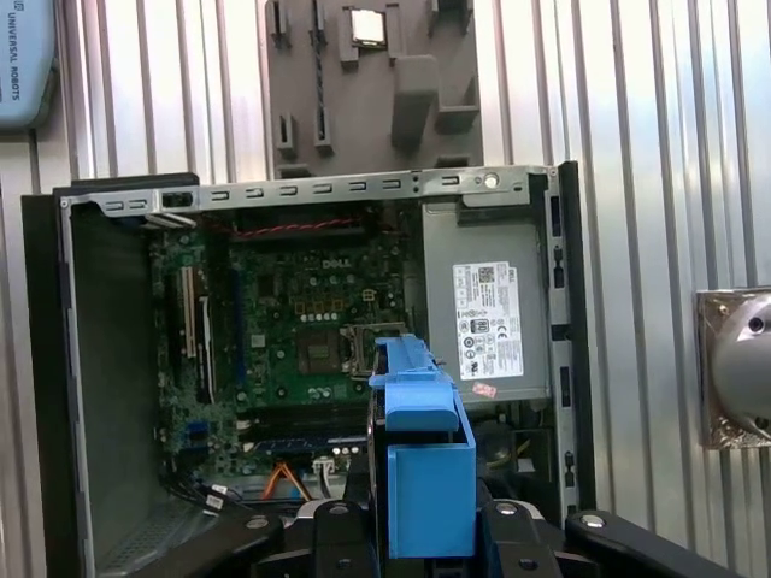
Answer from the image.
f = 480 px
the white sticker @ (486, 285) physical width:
42 millimetres
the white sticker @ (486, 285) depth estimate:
321 millimetres
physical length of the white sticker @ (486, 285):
77 millimetres
